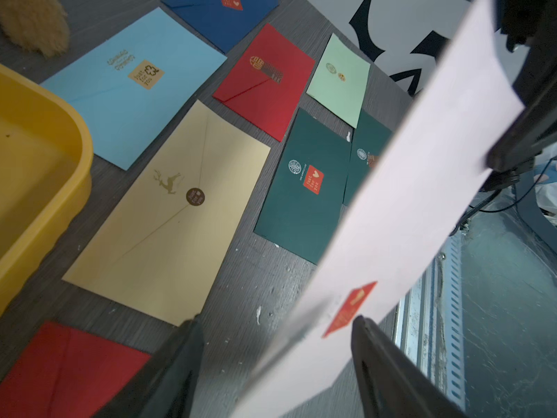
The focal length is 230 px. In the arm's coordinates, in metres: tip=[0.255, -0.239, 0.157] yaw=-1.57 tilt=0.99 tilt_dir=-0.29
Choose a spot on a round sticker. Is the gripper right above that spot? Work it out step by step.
Round sticker: pixel (194, 195)
Going straight down, the gripper lands at: (208, 330)
Error right in the picture ≈ -0.030 m
Error up in the picture ≈ 0.122 m
Picture right, in the arm's axes = (cos(yaw), sin(yaw)) = (cos(-1.57), sin(-1.57)) = (0.001, -1.000)
Picture up, in the arm's axes = (-sin(yaw), cos(yaw)) = (1.000, 0.001)
Move = error right × picture right + error up × picture up = -0.030 × (0.001, -1.000) + 0.122 × (1.000, 0.001) = (0.122, 0.030) m
Target = tip + move = (0.255, -0.239) + (0.122, 0.030) = (0.377, -0.209) m
Distance to move = √(0.122² + 0.030²) = 0.126 m
Lined up (within 0.02 m)? 0.126 ≥ 0.02, so no
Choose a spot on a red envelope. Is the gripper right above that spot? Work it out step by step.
Red envelope: pixel (261, 89)
Going straight down, the gripper lands at: (208, 330)
Error right in the picture ≈ 0.042 m
Error up in the picture ≈ 0.306 m
Picture right, in the arm's axes = (cos(yaw), sin(yaw)) = (cos(-1.57), sin(-1.57)) = (0.001, -1.000)
Picture up, in the arm's axes = (-sin(yaw), cos(yaw)) = (1.000, 0.001)
Move = error right × picture right + error up × picture up = 0.042 × (0.001, -1.000) + 0.306 × (1.000, 0.001) = (0.306, -0.042) m
Target = tip + move = (0.255, -0.239) + (0.306, -0.042) = (0.561, -0.281) m
Distance to move = √(0.306² + (-0.042)²) = 0.309 m
Lined up (within 0.02 m)? 0.309 ≥ 0.02, so no
